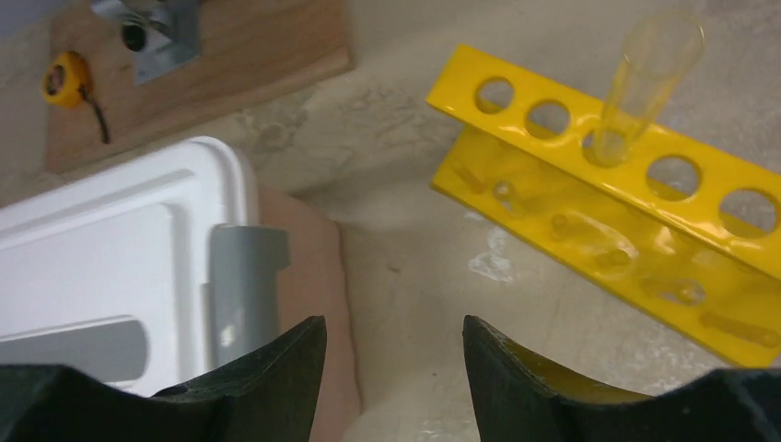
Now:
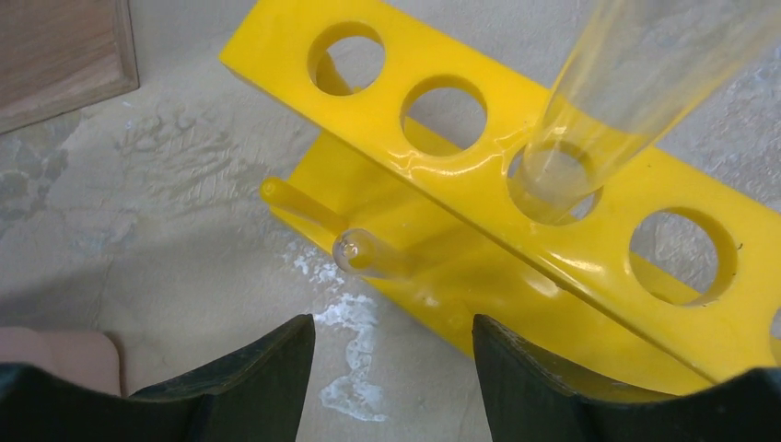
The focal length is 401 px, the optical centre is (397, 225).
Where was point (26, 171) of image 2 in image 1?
[281, 123]
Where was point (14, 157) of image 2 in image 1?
[274, 114]
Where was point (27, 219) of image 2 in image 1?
[281, 152]
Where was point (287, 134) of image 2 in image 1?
hidden
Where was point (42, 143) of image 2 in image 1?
[292, 105]
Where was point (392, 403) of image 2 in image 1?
[516, 270]
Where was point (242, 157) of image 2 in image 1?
[423, 114]
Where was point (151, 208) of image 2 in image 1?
[361, 145]
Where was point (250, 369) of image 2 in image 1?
on the gripper
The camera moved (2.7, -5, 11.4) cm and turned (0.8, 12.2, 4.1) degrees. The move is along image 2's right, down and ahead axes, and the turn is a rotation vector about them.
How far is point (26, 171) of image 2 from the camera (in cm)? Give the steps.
In image 1: (281, 123)
Lens distortion: small
Corrected for the turn = (281, 123) rotated by (-0.8, -12.2, -4.1) degrees = (174, 132)
Shift in x = 174 - 26 = 148 px
Pixels from centre = 174 - 397 = -223 px
Depth = (focal length · move right - pixels from centre · move ahead) / shift = (401 · 2.7 - (-223) · 11.4) / 148 = (1082.7 - (-2542.2)) / 148 = 3624.9 / 148 = 24.5 cm
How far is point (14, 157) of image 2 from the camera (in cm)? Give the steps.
In image 1: (274, 114)
Lens distortion: small
Corrected for the turn = (274, 114) rotated by (-0.8, -12.2, -4.1) degrees = (165, 123)
Shift in x = 165 - 14 = 151 px
Pixels from centre = 165 - 397 = -232 px
Depth = (focal length · move right - pixels from centre · move ahead) / shift = (401 · 2.7 - (-232) · 11.4) / 151 = (1082.7 - (-2644.8)) / 151 = 3727.5 / 151 = 24.7 cm
